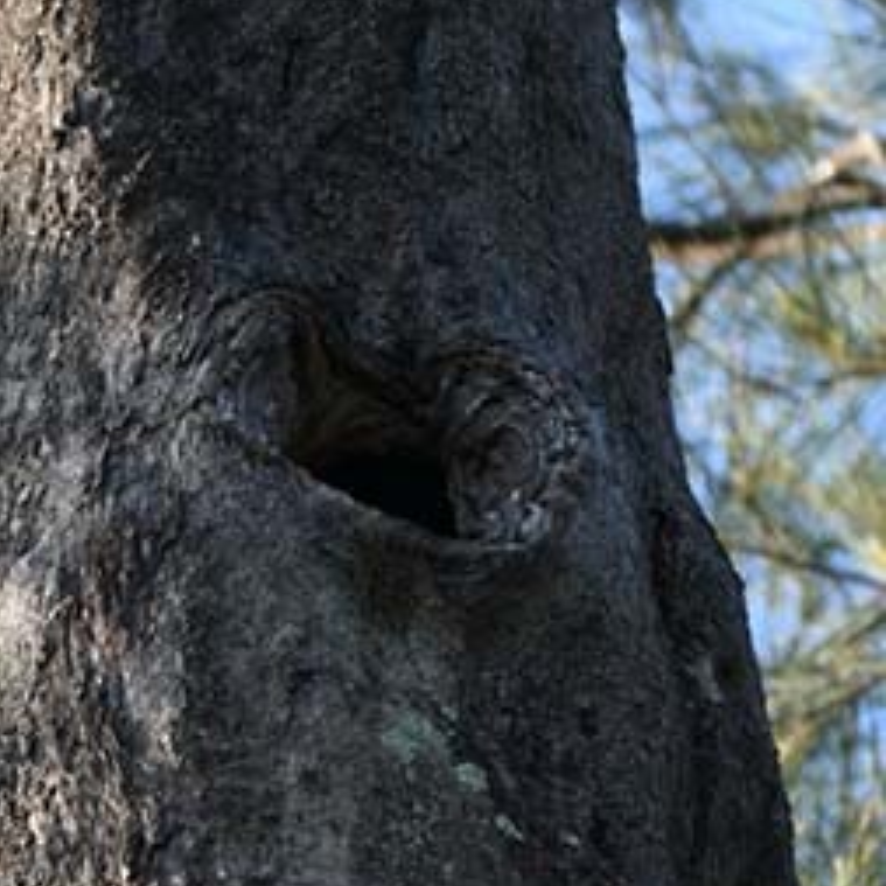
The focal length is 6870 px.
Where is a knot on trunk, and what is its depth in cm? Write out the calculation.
Pixel: (425, 428)
Edges: (243, 351), (576, 488)
Size in the image = √((576 - 243)² + (488 - 351)²) = 360 px
Physical size ≈ 14.1 cm
Depth = focal length × physical size / size in the image = 6870 × 14.1 / 360 = 269.1 cm
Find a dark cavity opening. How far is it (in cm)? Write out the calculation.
Pixel: (390, 481)
Edges: (299, 457), (453, 506)
Size in the image = √((453 - 299)² + (506 - 457)²) = 162 px
Physical size ≈ 6.5 cm
Depth = focal length × physical size / size in the image = 6870 × 6.5 / 162 = 275.6 cm
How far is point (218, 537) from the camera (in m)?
2.610
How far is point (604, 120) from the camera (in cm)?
280.6
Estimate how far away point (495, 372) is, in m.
2.683
